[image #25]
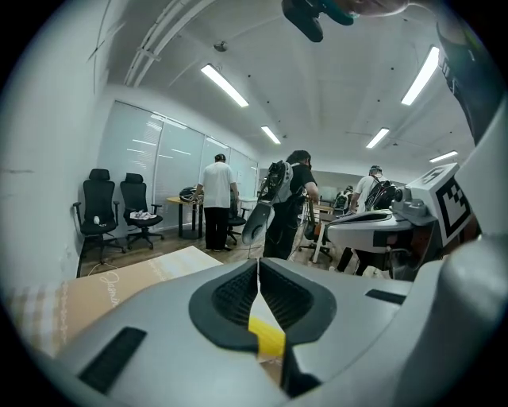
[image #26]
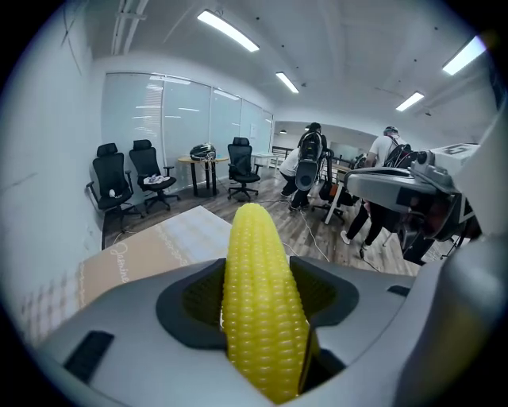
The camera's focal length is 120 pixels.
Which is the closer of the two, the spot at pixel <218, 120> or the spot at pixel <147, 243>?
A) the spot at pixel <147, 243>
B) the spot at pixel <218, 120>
A
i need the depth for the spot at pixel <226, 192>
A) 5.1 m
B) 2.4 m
B
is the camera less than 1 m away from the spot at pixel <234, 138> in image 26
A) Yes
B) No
B
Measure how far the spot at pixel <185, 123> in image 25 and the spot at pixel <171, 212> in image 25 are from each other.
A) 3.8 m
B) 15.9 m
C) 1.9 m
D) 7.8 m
C
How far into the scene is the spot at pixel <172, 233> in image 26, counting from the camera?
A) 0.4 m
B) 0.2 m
A
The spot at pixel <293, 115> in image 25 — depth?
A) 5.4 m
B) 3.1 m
B
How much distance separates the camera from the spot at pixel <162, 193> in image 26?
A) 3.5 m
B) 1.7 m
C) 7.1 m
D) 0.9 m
B
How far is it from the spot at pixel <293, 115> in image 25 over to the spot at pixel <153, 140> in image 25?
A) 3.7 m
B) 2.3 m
A
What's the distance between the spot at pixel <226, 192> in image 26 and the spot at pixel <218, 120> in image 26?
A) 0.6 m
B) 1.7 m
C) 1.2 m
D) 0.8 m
B
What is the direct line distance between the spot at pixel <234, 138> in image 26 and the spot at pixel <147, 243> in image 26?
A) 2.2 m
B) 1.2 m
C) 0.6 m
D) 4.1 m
A
